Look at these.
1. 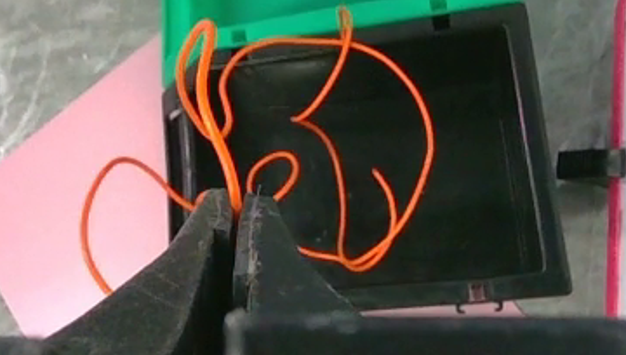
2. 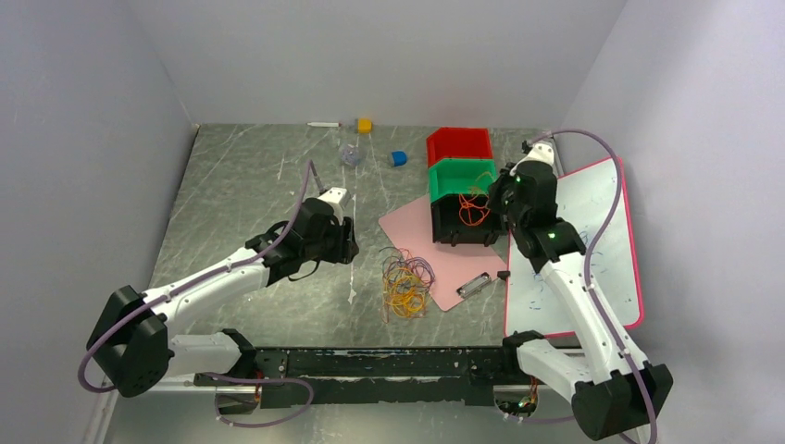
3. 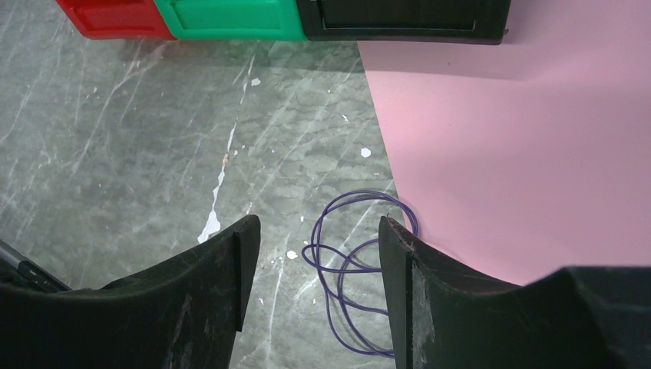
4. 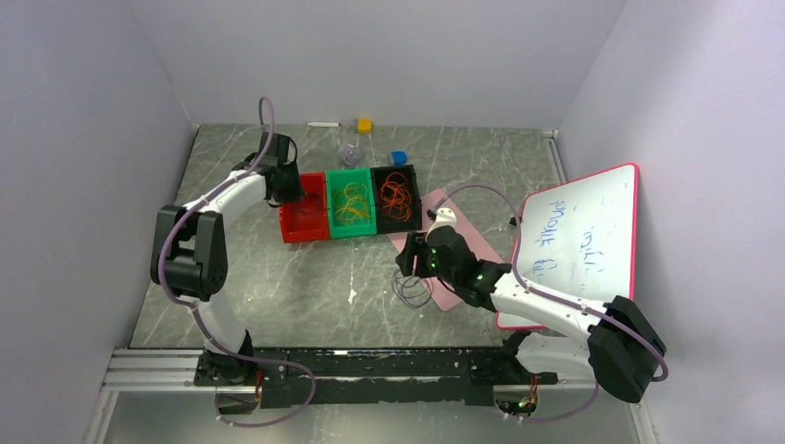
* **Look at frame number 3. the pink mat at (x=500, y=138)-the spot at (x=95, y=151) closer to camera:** The pink mat at (x=500, y=138)
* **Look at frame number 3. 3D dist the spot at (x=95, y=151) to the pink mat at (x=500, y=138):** 380 mm
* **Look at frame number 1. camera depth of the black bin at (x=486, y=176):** 381 mm
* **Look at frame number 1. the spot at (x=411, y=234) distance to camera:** 383 mm
